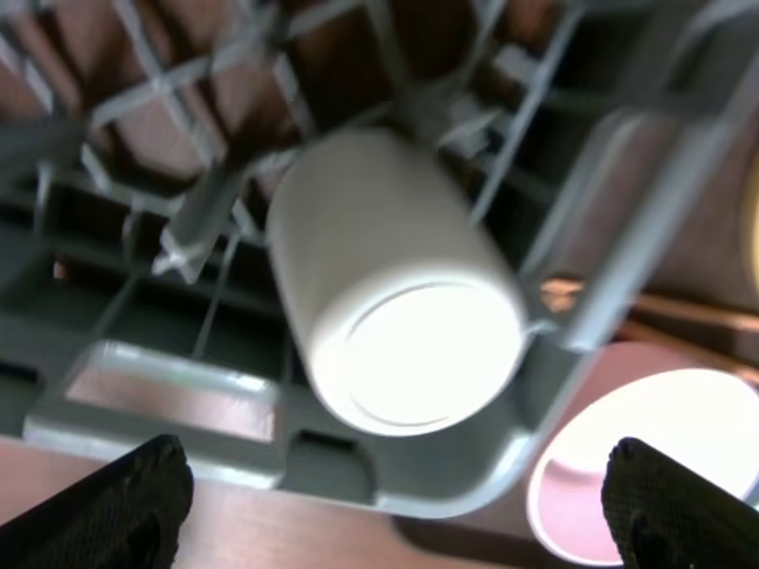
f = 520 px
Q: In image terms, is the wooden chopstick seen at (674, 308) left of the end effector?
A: No
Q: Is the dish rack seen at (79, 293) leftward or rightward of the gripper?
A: Left
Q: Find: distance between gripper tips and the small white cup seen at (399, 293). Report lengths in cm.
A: 4.0 centimeters
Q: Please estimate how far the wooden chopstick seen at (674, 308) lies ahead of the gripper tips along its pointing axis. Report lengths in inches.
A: 6.2 inches
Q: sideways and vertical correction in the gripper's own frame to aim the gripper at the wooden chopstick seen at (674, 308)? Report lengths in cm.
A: Right by 14.5 centimeters and down by 5.3 centimeters
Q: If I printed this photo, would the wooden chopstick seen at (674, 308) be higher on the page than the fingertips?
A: Yes
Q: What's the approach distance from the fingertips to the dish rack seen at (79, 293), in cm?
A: 10.3 centimeters
